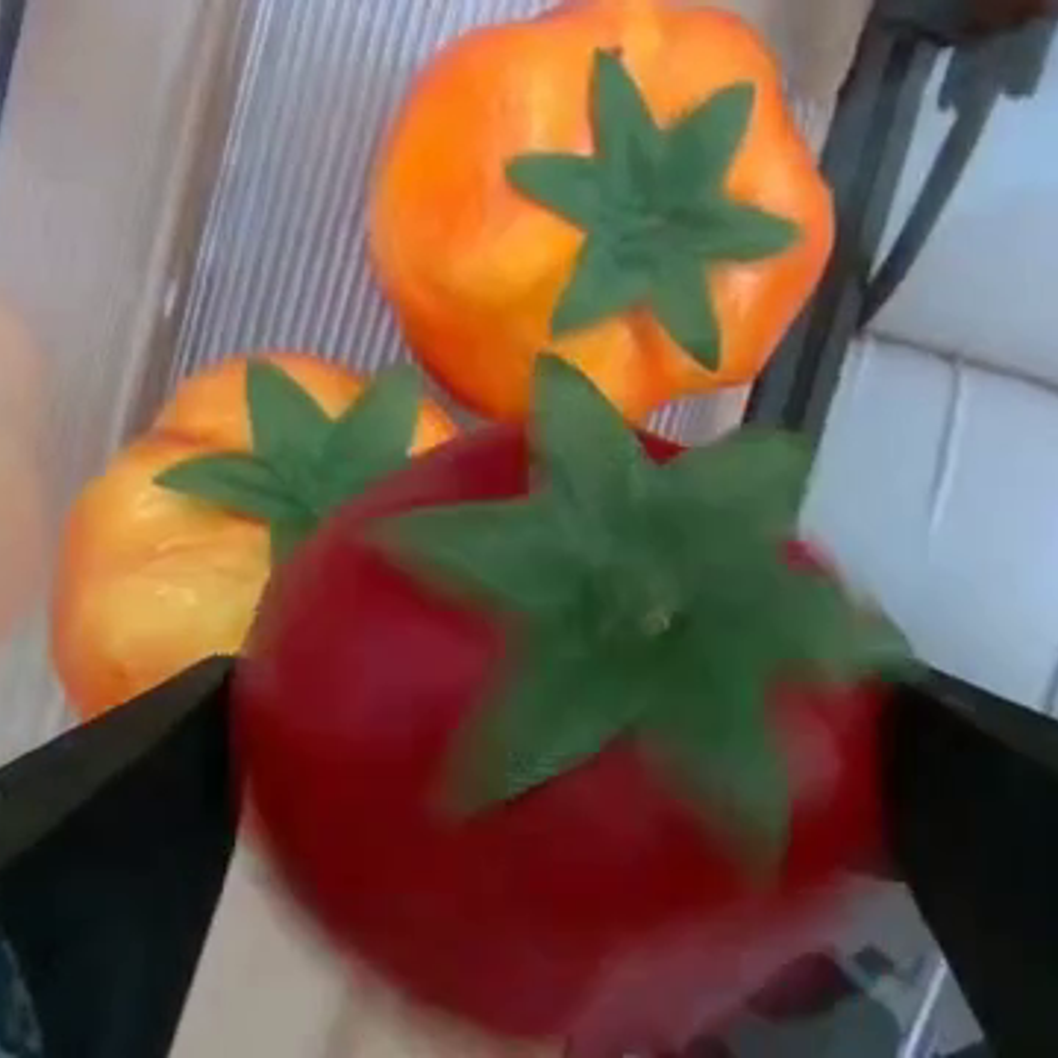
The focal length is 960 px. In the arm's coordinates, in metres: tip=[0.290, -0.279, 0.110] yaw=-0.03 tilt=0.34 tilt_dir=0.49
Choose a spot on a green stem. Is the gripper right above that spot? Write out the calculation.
Green stem: pixel (562, 739)
Where the gripper would land: (555, 703)
Error right in the picture ≈ -0.012 m
Error up in the picture ≈ 0.011 m, after correcting for the viewing angle (in raw pixels, the point is below the landing spot)
Picture right, in the arm's axes = (cos(yaw), sin(yaw)) = (cos(-0.03), sin(-0.03)) = (1.000, -0.030)
Picture up, in the arm's axes = (-sin(yaw), cos(yaw)) = (0.030, 1.000)
Move = error right × picture right + error up × picture up = -0.012 × (1.000, -0.030) + 0.011 × (0.030, 1.000) = (-0.012, 0.011) m
Goal = tip + move = (0.290, -0.279) + (-0.012, 0.011) = (0.278, -0.268) m
Length of the move = √((-0.012)² + 0.011²) = 0.016 m
Lined up (within 0.02 m)? 0.016 < 0.02, so yes
